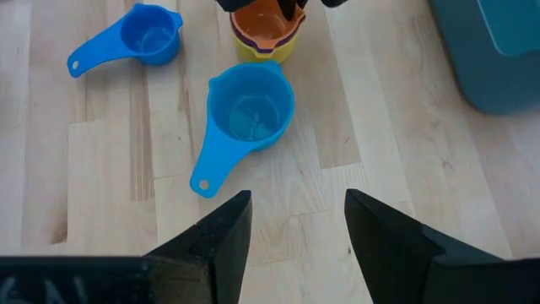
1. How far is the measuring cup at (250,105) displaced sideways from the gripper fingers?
Left: 3.6 cm
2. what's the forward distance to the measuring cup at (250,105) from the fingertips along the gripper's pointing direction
22.5 cm
